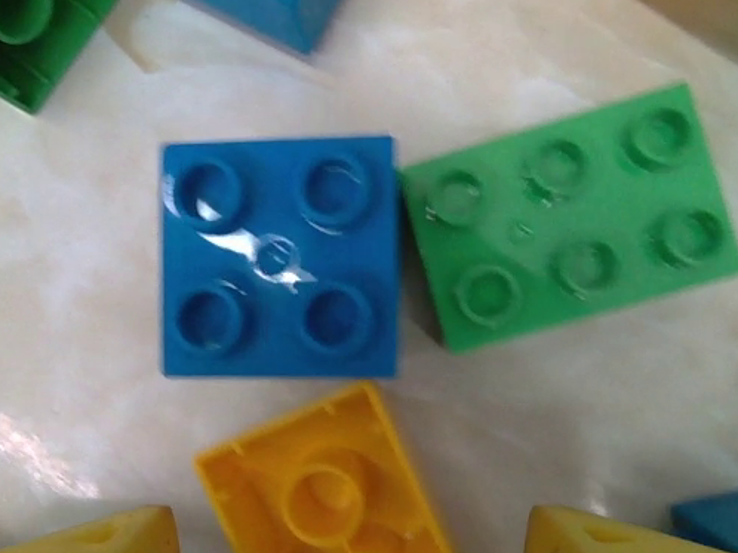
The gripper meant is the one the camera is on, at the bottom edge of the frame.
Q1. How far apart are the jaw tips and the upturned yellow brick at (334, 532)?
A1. 0.3 centimetres

